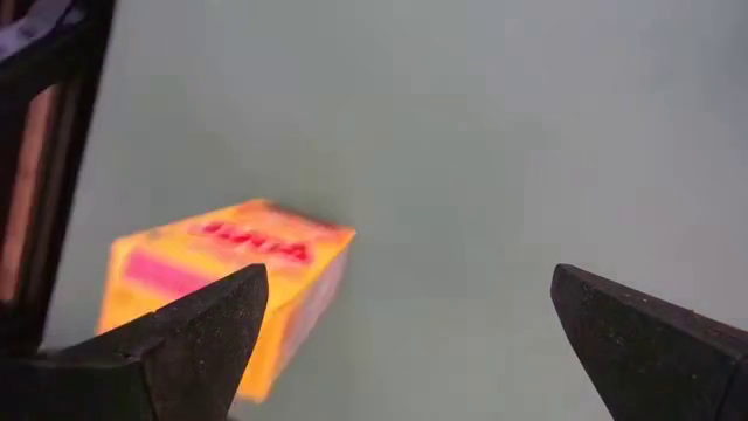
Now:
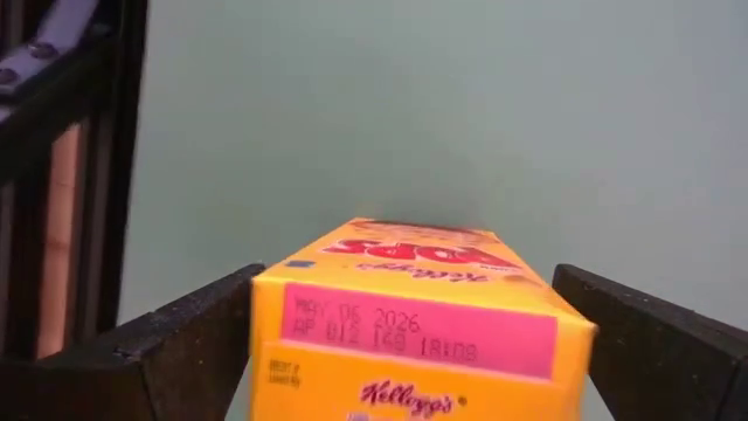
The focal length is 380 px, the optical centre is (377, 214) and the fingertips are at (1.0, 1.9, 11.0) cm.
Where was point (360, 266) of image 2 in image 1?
[192, 245]
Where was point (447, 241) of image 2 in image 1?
[296, 234]
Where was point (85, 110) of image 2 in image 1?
[61, 75]
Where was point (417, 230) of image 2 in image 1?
[289, 221]
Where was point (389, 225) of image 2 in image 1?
[276, 211]
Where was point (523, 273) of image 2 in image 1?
[301, 269]
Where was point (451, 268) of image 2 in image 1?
[253, 258]
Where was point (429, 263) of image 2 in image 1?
[243, 252]
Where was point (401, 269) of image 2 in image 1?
[217, 253]
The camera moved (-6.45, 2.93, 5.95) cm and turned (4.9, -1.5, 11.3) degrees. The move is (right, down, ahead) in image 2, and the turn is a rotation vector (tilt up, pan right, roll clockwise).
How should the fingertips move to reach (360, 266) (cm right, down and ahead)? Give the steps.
In image 1: (192, 245)
Lens distortion: small
Corrected for the turn = (192, 245) rotated by (-4.9, 1.5, -11.3) degrees = (214, 312)
Parallax in x = 214 - 360 = -146 px
Pixels from centre = 214 - 377 = -163 px
Depth = (focal length * move right - pixels from centre * move ahead) / parallax = (380 * (-6.45) - (-163) * 5.95) / (-146) = (-2451 - (-969.85)) / (-146) = -1481.15 / (-146) = 10.1 cm
Right of the camera = (x - centre x) * depth / focal length = (360 - 377) * 10.1 / 380 = -0.5 cm
Down from the camera = (y - centre y) * depth / focal length = (266 - 214) * 10.1 / 380 = 1.4 cm
From the fingertips = (right, down, depth) - fingertips = (-0.5, 1.4, 10.1) - (1.0, 1.9, 11.0) = (-1.5, -0.5, -0.9) cm
Would closing now pinch that exact spot? yes
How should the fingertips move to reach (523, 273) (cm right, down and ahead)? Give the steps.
In image 1: (301, 269)
Lens distortion: small
Corrected for the turn = (301, 269) rotated by (-4.9, 1.5, -11.3) degrees = (326, 315)
Parallax in x = 326 - 523 = -197 px
Pixels from centre = 326 - 377 = -51 px
Depth = (focal length * move right - pixels from centre * move ahead) / parallax = (380 * (-6.45) - (-51) * 5.95) / (-197) = (-2451 - (-303.45)) / (-197) = -2147.55 / (-197) = 10.9 cm
Right of the camera = (x - centre x) * depth / focal length = (523 - 377) * 10.9 / 380 = 4.2 cm
Down from the camera = (y - centre y) * depth / focal length = (273 - 214) * 10.9 / 380 = 1.7 cm
From the fingertips = (right, down, depth) - fingertips = (4.2, 1.7, 10.9) - (1.0, 1.9, 11.0) = (3.2, -0.2, -0.1) cm
Would closing now pinch that exact spot? maybe
